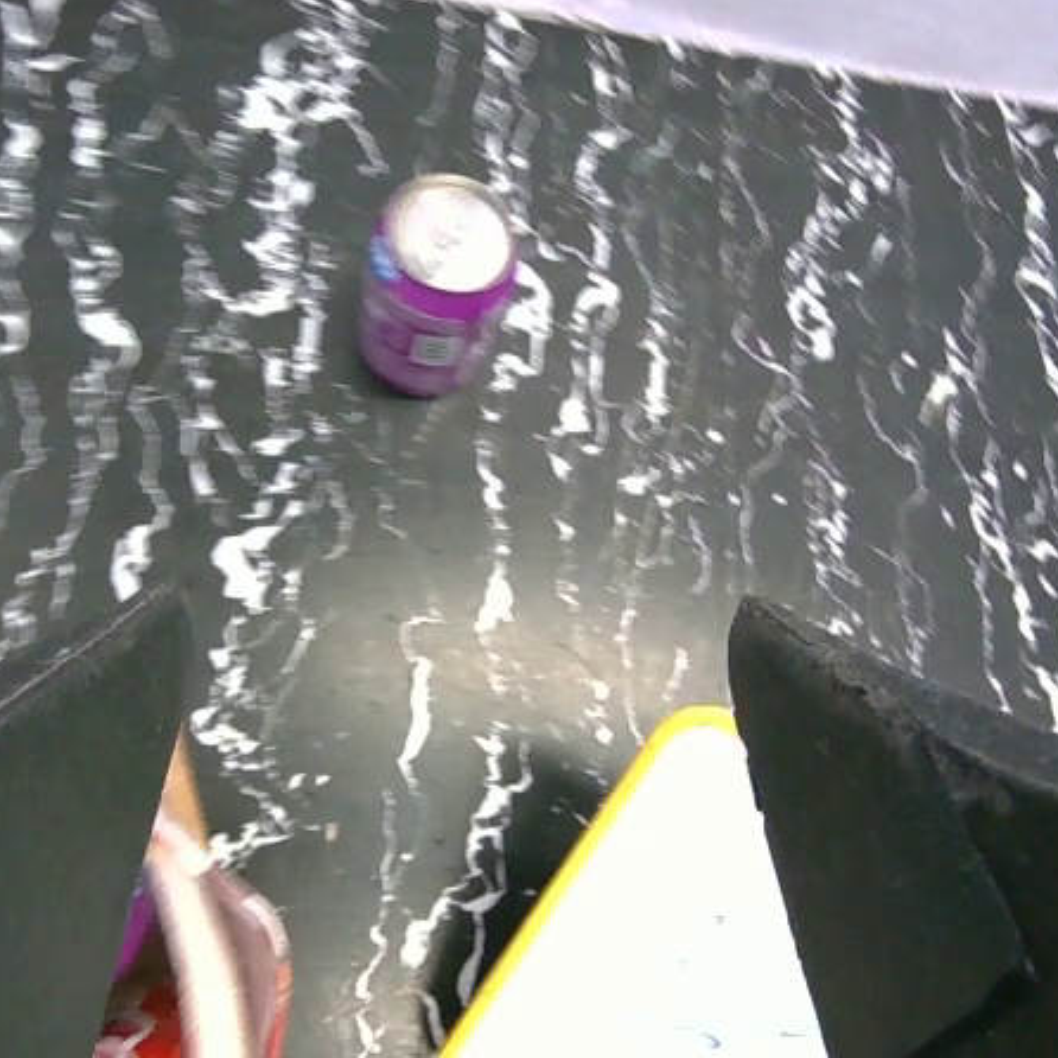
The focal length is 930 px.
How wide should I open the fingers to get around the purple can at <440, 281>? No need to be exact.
Approx. 6 centimetres
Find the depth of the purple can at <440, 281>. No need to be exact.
Approx. 38 centimetres
